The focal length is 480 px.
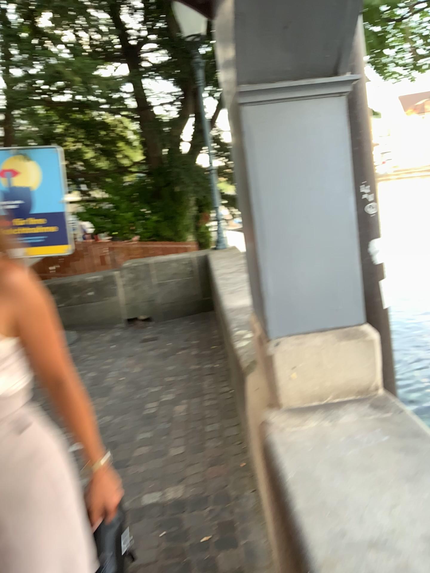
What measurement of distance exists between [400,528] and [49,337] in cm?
80

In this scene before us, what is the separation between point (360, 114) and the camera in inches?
62.7

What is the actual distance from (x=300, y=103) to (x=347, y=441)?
3.08 feet

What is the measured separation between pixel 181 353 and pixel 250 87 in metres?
3.46

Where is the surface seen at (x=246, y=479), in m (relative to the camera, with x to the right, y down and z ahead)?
(0.15, 0.94, 2.32)

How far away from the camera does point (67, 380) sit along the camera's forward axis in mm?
1041

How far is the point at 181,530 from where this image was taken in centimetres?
205

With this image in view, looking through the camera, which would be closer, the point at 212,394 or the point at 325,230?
the point at 325,230

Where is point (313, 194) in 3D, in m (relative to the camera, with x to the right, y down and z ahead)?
(0.29, -0.27, 1.42)

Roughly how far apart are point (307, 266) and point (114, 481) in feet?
2.63

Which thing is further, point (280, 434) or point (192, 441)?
point (192, 441)

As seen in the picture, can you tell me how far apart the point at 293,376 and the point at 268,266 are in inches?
13.9

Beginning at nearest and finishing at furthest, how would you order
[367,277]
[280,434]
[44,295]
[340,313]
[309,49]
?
[44,295] → [309,49] → [280,434] → [340,313] → [367,277]

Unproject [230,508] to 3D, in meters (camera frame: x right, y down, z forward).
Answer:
(0.07, 1.00, 2.14)

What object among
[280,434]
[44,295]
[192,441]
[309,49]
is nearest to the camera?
[44,295]

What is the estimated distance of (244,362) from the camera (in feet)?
6.77

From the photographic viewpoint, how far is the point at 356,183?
61.7 inches

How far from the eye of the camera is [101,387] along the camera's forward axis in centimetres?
399

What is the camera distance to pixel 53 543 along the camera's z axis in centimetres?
95

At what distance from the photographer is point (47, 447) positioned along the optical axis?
97cm

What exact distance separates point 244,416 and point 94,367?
2.74 m

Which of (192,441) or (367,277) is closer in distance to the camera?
(367,277)

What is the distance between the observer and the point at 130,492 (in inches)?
94.2
